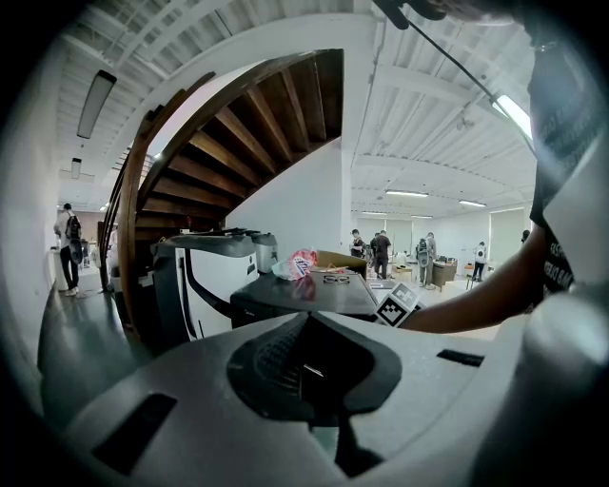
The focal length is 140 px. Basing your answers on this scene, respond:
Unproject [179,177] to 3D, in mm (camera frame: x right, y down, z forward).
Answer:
(-1209, -634, 1039)

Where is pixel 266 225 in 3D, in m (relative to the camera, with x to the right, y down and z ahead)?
(-0.549, -0.249, 1.975)

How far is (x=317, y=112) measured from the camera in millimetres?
1201

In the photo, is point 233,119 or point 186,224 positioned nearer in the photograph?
point 233,119

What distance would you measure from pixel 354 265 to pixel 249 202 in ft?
5.418

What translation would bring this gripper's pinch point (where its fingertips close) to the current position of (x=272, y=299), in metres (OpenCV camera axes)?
(-0.140, 0.168, 0.433)

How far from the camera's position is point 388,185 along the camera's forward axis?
3244 mm

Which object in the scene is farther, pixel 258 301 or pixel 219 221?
pixel 219 221

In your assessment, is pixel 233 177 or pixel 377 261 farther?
pixel 377 261

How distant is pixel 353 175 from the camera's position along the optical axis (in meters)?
3.162

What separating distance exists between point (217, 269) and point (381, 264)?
4811 millimetres

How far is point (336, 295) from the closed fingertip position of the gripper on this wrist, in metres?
0.540

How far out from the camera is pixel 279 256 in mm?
1997

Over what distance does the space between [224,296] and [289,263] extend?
0.418m

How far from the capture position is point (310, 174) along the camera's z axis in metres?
1.850

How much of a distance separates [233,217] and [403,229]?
5402 mm

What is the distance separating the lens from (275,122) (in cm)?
114.7

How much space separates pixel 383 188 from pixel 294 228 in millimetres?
3066

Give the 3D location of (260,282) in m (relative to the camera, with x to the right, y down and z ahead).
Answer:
(-0.237, 0.206, 0.715)

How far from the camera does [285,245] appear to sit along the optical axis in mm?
1973

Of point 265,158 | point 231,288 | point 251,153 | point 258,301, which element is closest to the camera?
point 258,301

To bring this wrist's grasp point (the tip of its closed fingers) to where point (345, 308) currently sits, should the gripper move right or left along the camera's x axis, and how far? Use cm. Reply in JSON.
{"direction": "right", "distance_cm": 13.5}

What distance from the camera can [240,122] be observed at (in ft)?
3.158

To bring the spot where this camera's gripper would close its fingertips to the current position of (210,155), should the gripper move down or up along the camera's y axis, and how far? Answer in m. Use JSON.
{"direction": "up", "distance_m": 0.819}

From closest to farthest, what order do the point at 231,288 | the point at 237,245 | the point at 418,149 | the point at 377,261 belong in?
1. the point at 231,288
2. the point at 237,245
3. the point at 418,149
4. the point at 377,261

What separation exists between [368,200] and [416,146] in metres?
2.329

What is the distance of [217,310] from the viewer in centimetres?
69.8
